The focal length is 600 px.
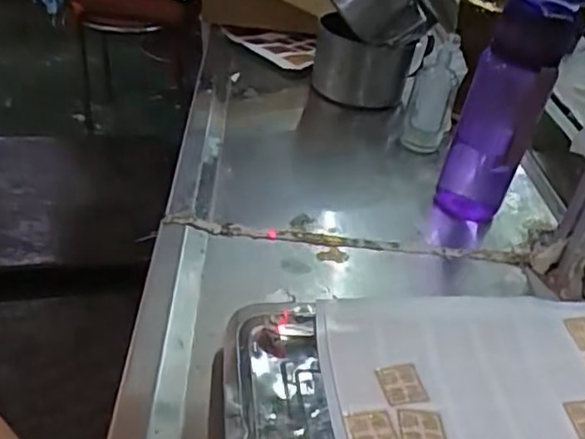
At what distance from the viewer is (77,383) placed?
109.6 centimetres

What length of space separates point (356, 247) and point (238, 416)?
22.3cm

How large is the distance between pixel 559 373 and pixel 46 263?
1.05 meters

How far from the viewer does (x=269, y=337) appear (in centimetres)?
44.3

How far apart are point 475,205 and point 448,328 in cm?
18.9

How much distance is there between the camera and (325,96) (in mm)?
750

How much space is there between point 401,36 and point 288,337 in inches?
15.44

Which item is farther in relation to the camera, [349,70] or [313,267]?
[349,70]

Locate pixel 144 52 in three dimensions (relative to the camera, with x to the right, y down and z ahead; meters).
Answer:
(-0.494, -0.555, 2.006)

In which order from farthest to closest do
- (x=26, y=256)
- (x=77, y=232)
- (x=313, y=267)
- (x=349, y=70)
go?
1. (x=77, y=232)
2. (x=26, y=256)
3. (x=349, y=70)
4. (x=313, y=267)

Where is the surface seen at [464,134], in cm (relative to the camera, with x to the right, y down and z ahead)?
(16.9, -8.4, 59.3)

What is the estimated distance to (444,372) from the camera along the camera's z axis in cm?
44.4

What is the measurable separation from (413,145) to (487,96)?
0.16 metres

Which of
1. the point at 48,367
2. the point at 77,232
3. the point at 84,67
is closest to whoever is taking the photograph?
the point at 48,367

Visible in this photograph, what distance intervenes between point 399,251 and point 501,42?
21.0 cm

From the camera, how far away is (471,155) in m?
0.60

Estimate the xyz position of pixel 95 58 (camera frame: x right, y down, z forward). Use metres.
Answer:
(-0.668, -0.547, 2.048)

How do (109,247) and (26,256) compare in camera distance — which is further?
(109,247)

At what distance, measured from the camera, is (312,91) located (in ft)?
2.50

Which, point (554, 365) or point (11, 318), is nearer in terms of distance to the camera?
point (554, 365)

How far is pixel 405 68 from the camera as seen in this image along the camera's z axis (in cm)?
72.6

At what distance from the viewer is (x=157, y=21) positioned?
138.0cm

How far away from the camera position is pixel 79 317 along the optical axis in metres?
1.16
